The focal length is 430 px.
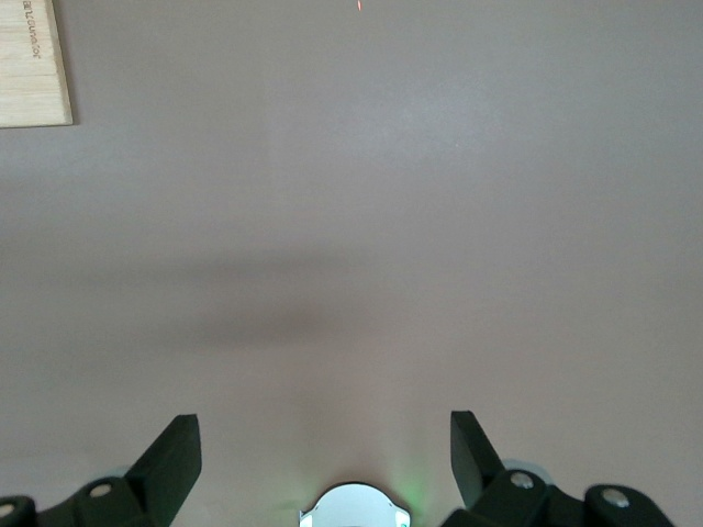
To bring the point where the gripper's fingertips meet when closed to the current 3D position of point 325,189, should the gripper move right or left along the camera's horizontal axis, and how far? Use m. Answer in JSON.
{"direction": "left", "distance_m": 0.031}

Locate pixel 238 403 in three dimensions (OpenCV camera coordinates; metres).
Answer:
(-0.188, 0.226, 0.691)

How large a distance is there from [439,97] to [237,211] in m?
0.334

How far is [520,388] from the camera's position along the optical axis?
680mm

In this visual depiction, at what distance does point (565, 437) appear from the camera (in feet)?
2.285

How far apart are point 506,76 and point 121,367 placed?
28.92 inches

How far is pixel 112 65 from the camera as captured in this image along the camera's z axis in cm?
59.3

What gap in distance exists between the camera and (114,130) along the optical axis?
0.610m

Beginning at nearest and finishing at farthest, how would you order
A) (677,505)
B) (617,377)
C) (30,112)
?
(30,112), (617,377), (677,505)

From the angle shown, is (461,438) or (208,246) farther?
(208,246)

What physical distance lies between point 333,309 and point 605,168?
1.479 feet

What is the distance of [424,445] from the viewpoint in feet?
2.304

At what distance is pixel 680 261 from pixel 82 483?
3.401ft

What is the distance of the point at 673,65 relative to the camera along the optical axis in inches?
22.92

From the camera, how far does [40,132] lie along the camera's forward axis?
0.612 meters

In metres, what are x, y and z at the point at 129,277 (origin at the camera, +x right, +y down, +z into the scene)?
(-0.348, 0.019, 0.652)

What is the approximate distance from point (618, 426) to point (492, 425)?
207 millimetres

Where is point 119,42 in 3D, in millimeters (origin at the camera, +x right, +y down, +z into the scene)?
(-328, -311, 587)

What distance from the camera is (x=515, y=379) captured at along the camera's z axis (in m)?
0.677

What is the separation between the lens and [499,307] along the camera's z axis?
2.149 feet

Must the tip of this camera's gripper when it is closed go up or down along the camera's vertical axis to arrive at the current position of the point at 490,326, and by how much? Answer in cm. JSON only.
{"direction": "down", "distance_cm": 3.6}

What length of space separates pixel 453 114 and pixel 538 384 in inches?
17.39

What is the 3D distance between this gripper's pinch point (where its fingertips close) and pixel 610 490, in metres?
0.097

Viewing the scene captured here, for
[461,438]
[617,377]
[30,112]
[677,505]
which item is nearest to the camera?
[461,438]

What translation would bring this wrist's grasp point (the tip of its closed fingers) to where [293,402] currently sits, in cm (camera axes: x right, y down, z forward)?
(-8.7, 16.3, 52.6)

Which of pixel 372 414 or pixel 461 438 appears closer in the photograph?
pixel 461 438

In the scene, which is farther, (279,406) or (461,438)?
(279,406)
